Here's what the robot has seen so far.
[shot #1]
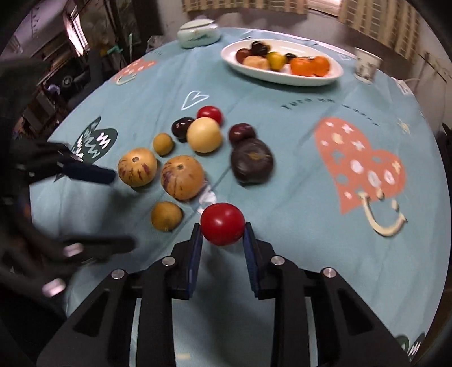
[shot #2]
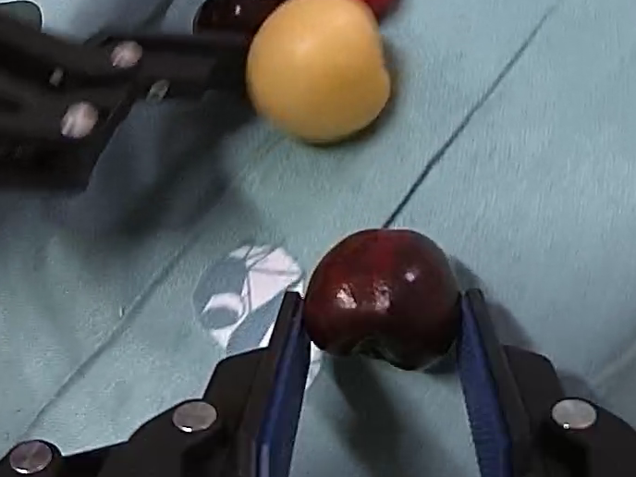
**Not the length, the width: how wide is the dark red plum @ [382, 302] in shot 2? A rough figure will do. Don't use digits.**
Three centimetres.

